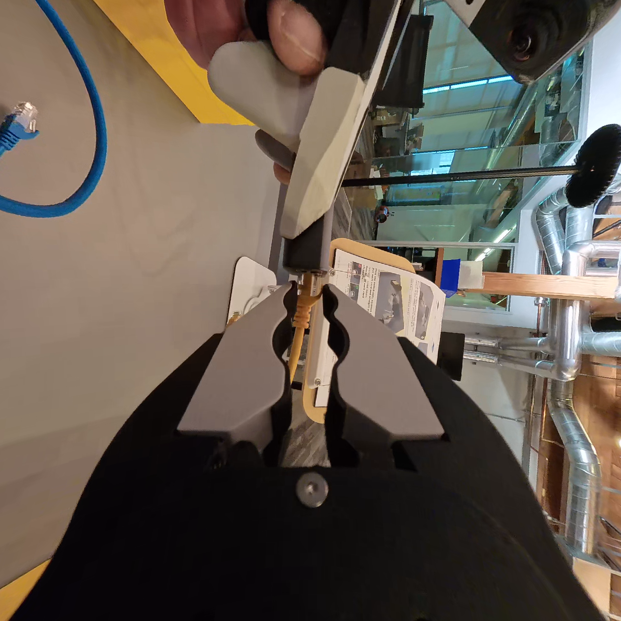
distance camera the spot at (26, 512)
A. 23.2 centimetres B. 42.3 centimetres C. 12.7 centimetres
A
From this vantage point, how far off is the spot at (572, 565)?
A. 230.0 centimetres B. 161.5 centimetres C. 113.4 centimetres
A
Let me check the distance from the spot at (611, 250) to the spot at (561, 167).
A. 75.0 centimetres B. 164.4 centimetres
B
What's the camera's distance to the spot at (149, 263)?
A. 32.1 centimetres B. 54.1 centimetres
A
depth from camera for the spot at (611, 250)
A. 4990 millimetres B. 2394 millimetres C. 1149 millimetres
B
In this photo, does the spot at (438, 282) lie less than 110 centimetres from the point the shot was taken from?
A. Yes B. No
B
